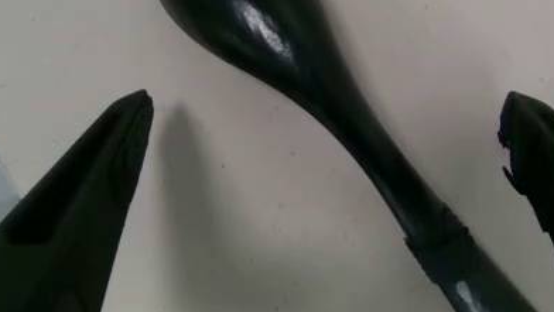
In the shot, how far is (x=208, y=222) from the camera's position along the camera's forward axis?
147 millimetres

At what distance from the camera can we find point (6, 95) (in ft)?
0.488

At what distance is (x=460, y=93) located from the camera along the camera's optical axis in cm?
14.1

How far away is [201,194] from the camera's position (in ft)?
0.481

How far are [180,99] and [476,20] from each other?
97 mm

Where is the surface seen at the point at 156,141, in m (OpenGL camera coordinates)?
(-0.038, 0.005, -0.147)

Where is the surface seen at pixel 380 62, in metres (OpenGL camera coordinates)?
(0.033, 0.029, -0.142)

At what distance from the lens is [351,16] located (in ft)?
0.467

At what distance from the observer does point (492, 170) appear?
142 mm

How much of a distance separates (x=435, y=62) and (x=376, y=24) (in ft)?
0.073

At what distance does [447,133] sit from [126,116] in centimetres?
9.4

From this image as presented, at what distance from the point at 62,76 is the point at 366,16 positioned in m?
0.098

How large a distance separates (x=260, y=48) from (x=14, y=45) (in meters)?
0.084

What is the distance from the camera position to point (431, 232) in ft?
0.424

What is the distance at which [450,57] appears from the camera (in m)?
0.141

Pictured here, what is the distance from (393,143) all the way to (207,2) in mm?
65

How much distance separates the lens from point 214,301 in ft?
0.486

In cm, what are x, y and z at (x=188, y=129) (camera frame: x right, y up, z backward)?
(-2.7, 0.9, -14.6)
